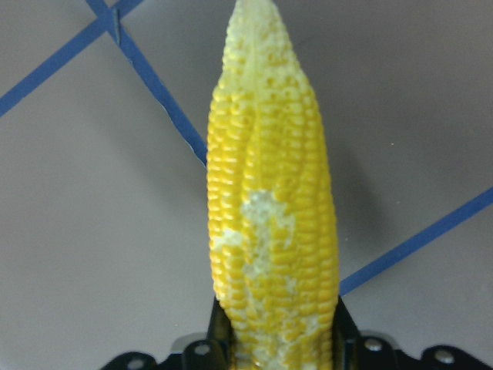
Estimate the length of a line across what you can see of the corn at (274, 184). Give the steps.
Real size ~ 4.1 cm
Edges: (207, 187), (329, 182)
Size in the image = sqrt((329 - 207)**2 + (187 - 182)**2) = 122 px
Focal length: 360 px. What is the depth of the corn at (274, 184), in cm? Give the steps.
Distance = focal length * real size / size in the image = 360 * 4.1 / 122 = 12.1 cm
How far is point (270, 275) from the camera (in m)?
0.113
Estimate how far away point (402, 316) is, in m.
0.255
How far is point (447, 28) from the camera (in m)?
0.223
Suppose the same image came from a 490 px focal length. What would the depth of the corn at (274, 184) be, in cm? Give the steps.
Distance = focal length * real size / size in the image = 490 * 4.1 / 122 = 16.5 cm
